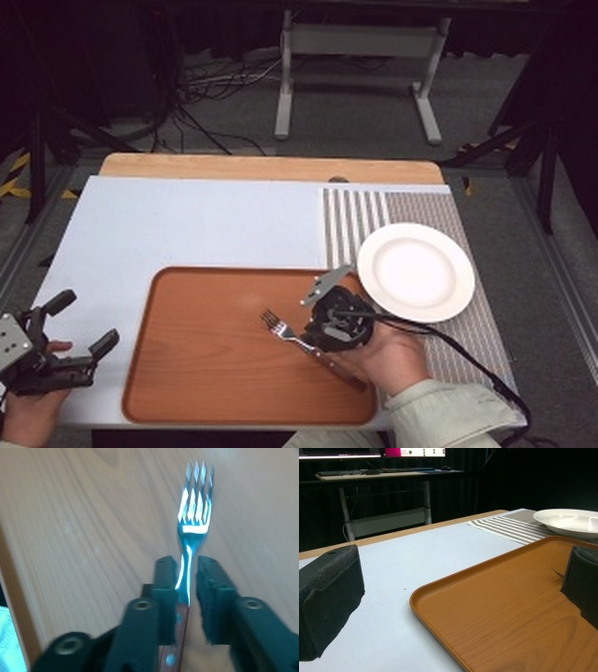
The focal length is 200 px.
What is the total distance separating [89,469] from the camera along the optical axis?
0.19 metres

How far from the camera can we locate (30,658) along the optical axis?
15.0cm

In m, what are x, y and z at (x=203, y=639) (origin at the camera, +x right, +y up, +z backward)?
(0.040, -0.058, -0.143)

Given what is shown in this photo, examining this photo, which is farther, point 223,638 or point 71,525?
point 71,525

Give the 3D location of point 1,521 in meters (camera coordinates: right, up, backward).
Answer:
(-0.128, 0.034, -0.187)

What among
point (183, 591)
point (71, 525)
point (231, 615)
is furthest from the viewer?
point (71, 525)

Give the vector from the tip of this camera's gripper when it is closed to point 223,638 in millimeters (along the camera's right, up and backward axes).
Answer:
(10, -24, 35)

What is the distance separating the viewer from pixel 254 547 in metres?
0.15

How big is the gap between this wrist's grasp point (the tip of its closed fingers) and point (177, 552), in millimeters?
51

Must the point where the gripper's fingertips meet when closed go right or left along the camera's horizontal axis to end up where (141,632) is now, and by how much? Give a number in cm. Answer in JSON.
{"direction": "left", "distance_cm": 2.1}

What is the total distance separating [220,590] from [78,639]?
0.05 metres

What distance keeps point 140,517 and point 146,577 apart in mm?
51

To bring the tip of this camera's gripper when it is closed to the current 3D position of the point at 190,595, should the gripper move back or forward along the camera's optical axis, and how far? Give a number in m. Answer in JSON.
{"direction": "forward", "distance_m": 0.036}

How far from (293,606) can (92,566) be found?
0.16 m

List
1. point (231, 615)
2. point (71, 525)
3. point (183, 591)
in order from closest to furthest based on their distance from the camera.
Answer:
point (231, 615) < point (183, 591) < point (71, 525)

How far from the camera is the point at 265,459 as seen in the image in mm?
166

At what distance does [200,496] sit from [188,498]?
0.034ft

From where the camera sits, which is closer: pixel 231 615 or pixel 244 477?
pixel 231 615

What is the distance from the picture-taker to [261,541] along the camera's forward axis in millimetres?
152

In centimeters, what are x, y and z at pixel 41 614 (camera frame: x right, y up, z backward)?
(-8.3, -4.2, -16.4)

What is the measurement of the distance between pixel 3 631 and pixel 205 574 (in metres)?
0.22

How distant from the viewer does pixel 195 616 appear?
14.5cm

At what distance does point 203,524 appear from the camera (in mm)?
162

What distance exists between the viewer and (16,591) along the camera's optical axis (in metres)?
0.17

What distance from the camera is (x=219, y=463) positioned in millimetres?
171

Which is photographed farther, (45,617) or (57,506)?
(57,506)

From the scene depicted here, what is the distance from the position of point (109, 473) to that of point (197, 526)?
9.3 cm
